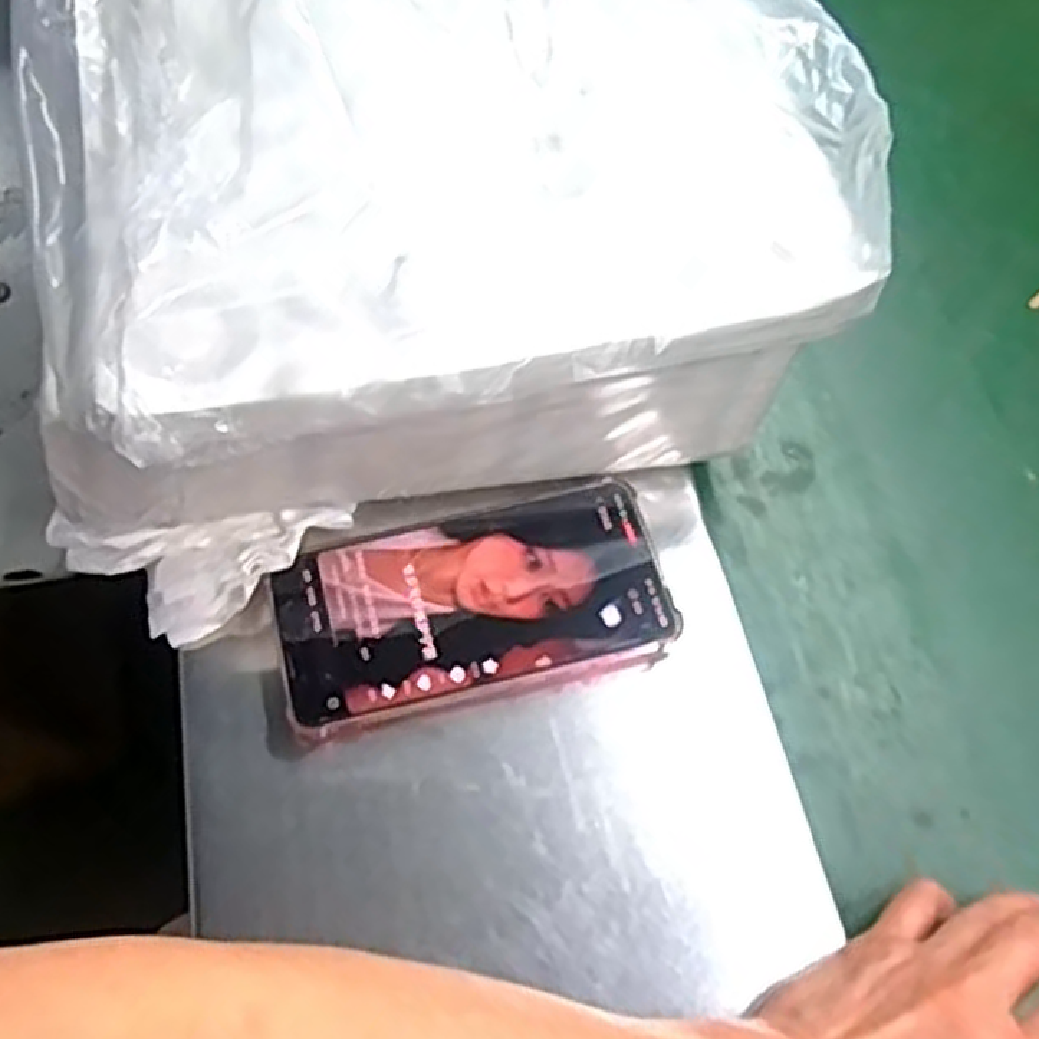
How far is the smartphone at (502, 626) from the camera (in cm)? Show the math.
Edge pixels: (279, 659), (660, 565)
Physical span across the line of sight ≈ 16.5 cm
Span in the image = sqrt((660 - 279)^2 + (659 - 565)^2) = 392 px
Focal length ≈ 1060 px
Depth = focal length * physical span / span in the image = 1060 * 16.5 / 392 = 44.6 cm
